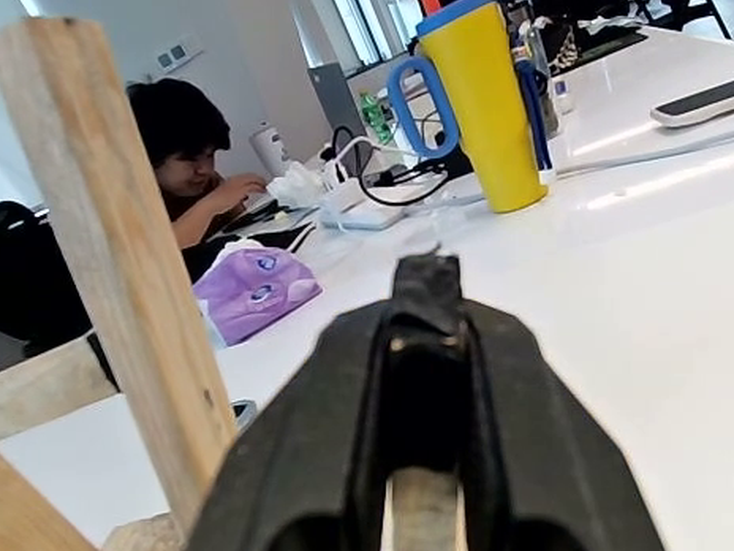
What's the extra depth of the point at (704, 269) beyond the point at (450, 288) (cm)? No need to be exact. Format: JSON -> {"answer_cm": 20}
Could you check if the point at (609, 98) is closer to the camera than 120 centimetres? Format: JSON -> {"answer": true}
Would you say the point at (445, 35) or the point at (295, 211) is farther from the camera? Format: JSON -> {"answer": "point at (295, 211)"}
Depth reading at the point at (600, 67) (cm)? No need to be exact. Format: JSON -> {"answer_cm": 101}
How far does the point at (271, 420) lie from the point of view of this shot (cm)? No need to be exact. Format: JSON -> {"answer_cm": 7}
